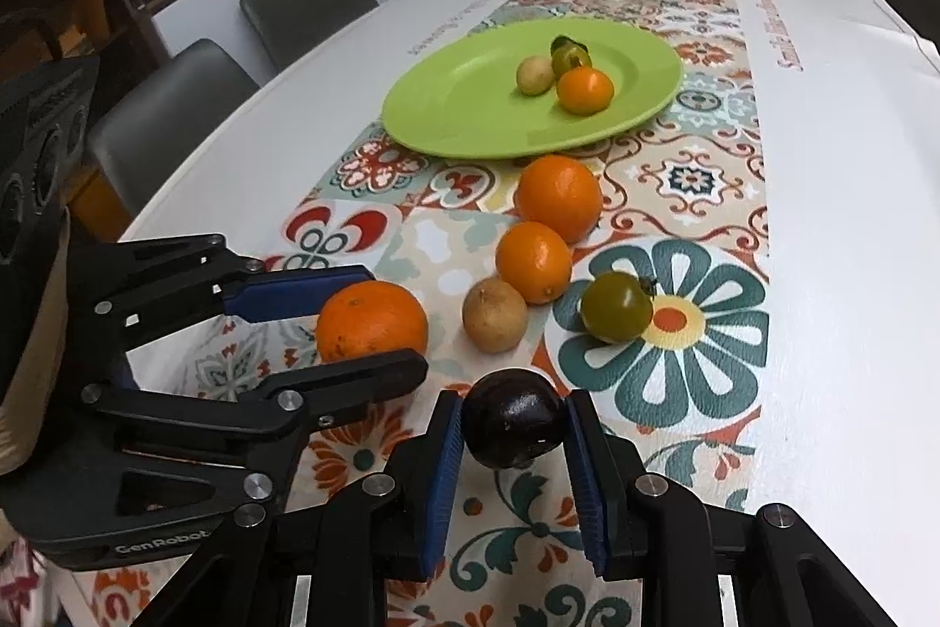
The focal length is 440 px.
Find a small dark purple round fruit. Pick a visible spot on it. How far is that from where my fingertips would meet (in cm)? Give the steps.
Where the fingertips would meet: pixel (517, 404), depth ≈ 12.9 cm
Small dark purple round fruit: pixel (515, 418), depth ≈ 10.7 cm
Ahead = object depth - fingertip depth = 10.7 - 12.9 = -2.2 cm
Right of the fingertips ≈ -0.1 cm
Down from the fingertips ≈ -0.2 cm
Straight-line distance = sqrt(ahead^2 + right^2 + down^2) = sqrt((-2.2)^2 + (-0.1)^2 + (-0.2)^2) = 2.2 cm
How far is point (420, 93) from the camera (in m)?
0.32
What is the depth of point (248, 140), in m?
0.39
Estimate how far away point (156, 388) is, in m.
0.20
